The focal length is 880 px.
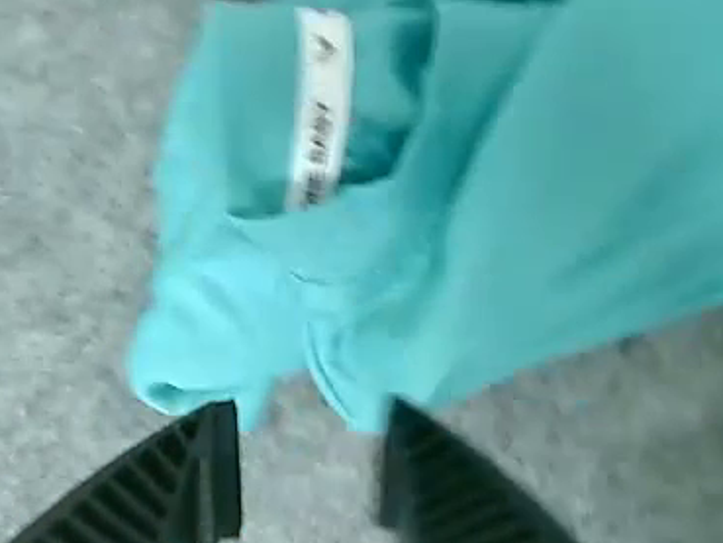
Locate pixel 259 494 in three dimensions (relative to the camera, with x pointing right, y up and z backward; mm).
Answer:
(-28, -62, -243)

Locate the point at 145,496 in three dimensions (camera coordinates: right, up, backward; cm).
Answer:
(-2.7, -2.8, -10.8)

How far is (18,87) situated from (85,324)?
2.63 inches

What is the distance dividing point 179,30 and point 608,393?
0.145 metres

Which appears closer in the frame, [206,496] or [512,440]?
[206,496]

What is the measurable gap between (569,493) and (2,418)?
0.157 metres

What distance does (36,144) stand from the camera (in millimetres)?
234

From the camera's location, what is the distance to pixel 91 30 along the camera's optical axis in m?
0.230

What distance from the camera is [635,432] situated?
0.233m

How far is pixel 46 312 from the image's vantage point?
24.0cm

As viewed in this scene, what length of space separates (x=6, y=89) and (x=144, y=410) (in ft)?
0.313

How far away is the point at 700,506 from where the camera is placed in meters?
0.234

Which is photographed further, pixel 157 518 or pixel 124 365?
pixel 124 365

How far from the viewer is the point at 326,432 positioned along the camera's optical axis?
239 millimetres

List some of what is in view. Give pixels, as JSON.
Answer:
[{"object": "white label", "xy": [322, 106]}, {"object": "teal shirt", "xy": [608, 138]}]

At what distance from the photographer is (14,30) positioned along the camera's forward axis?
0.231 metres

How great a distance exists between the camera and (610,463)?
0.234 metres

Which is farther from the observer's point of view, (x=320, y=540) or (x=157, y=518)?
(x=320, y=540)
